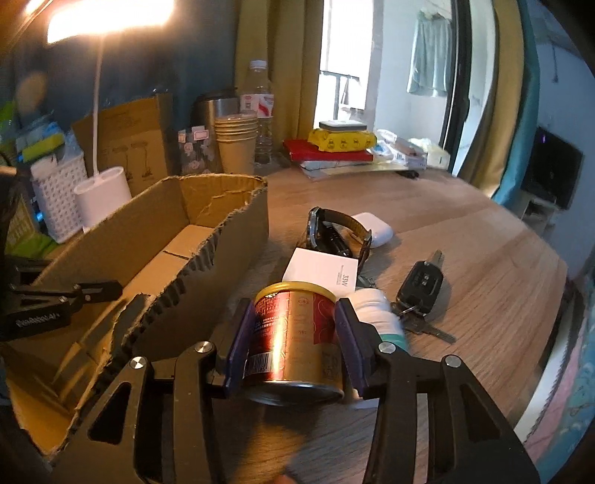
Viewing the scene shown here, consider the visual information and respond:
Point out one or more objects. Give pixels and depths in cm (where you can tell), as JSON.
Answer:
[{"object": "car key", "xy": [420, 287], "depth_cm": 17.9}, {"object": "earbud case", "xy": [376, 227]}, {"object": "white bottle", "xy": [376, 309], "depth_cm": 13.4}, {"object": "watch", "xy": [332, 233], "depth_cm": 23.9}, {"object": "white carton", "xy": [324, 272], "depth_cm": 18.0}]

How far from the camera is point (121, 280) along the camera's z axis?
0.171 m

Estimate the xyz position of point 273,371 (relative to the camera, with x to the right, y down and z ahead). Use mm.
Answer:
(-9, 53, 85)

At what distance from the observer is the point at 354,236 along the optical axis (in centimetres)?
24.0

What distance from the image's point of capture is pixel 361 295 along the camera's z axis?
14.7 centimetres

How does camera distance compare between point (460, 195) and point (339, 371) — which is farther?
point (460, 195)

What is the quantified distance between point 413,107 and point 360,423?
2.776 meters

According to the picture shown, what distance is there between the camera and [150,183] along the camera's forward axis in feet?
1.040

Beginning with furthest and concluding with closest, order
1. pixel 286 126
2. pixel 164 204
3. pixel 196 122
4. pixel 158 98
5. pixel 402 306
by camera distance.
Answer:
pixel 286 126 > pixel 196 122 > pixel 158 98 > pixel 164 204 > pixel 402 306

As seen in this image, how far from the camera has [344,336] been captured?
0.090 metres

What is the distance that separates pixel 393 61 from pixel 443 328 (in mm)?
2544

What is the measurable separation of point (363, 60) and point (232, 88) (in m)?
2.145

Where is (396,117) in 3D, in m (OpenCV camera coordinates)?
(1.121, -1.370, 2.050)

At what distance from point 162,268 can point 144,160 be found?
0.687 ft

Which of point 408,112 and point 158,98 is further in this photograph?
point 408,112

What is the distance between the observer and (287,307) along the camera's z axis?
111 millimetres

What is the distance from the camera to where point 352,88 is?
189.3cm

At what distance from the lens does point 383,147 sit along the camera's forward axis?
50.2 centimetres
